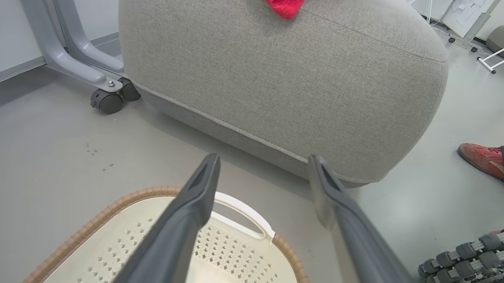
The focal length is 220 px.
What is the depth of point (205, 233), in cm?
29.4
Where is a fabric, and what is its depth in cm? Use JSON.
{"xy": [322, 83], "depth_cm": 30.1}
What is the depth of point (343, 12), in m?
0.28
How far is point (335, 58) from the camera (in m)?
0.28
